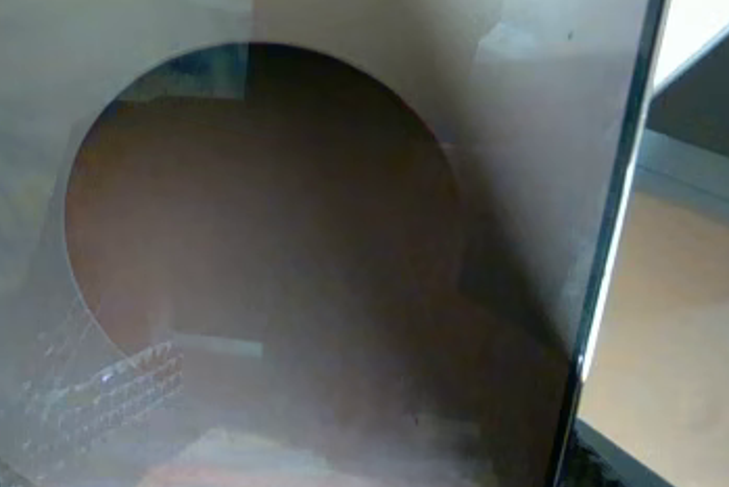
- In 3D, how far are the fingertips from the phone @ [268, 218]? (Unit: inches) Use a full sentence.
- Distance from the claw tips to the phone @ [268, 218] is estimated at 1.4 inches.
